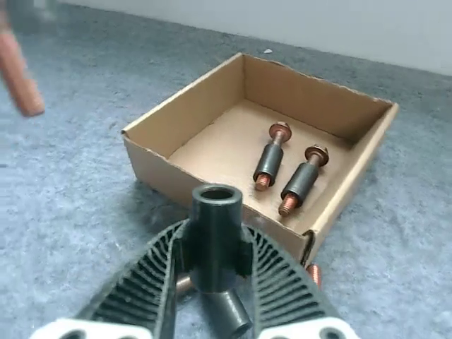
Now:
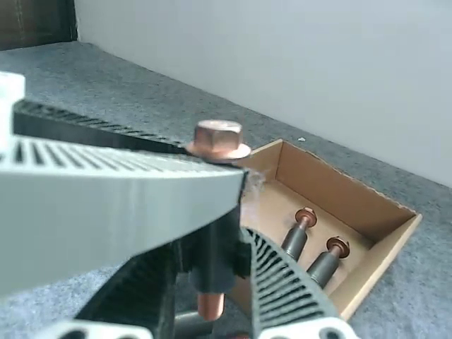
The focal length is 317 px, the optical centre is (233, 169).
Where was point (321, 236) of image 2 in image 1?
[298, 147]
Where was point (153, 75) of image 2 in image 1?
[93, 10]
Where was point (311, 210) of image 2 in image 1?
[284, 124]
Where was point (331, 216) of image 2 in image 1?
[307, 126]
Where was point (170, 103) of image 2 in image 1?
[117, 38]
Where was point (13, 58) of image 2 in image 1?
out of view
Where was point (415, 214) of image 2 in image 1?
[391, 105]
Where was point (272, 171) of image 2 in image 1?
[239, 91]
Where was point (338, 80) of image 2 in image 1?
out of view
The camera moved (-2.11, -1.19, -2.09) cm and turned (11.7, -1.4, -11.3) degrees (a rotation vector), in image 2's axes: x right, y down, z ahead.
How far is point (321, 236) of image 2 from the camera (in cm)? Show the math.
Same point in image 1: (298, 147)
Lens distortion: small
With the camera's turn undone = (298, 147) rotated by (-11.7, 1.4, 11.3) degrees = (304, 226)
Disparity in x = 304 − 321 = -17 px
Pixels from centre = 304 − 233 = 71 px
Depth = (focal length × move right − pixels from centre × move ahead) ÷ disparity = (317 × (-2.11) − 71 × (-2.09)) ÷ (-17) = (-668.87 − (-148.39)) ÷ (-17) = -520.48 ÷ (-17) = 30.6 cm
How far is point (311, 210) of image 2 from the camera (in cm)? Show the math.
Same point in image 1: (284, 124)
Lens distortion: small
With the camera's turn undone = (284, 124) rotated by (-11.7, 1.4, 11.3) degrees = (293, 200)
Disparity in x = 293 − 311 = -18 px
Pixels from centre = 293 − 233 = 60 px
Depth = (focal length × move right − pixels from centre × move ahead) ÷ disparity = (317 × (-2.11) − 60 × (-2.09)) ÷ (-18) = (-668.87 − (-125.4)) ÷ (-18) = -543.47 ÷ (-18) = 30.2 cm
